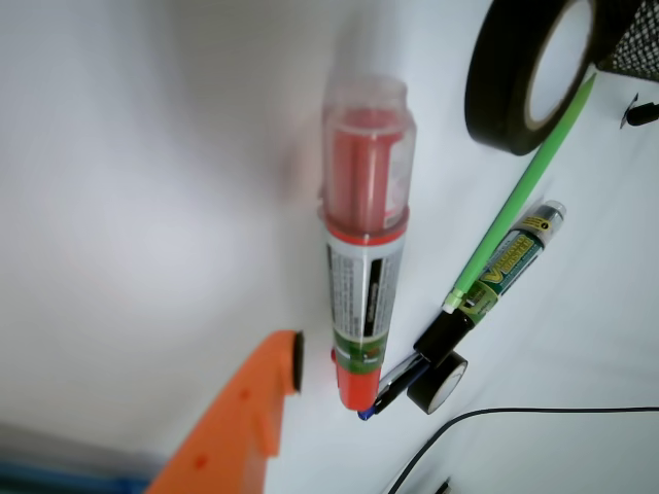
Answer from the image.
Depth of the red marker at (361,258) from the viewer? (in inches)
about 3.5 in
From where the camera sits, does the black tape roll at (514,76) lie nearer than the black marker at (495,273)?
yes
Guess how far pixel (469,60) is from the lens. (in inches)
about 4.4 in
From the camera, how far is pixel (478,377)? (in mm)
about 415 mm
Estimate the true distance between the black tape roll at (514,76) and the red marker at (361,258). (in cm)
about 7.4 cm
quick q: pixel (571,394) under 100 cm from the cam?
yes
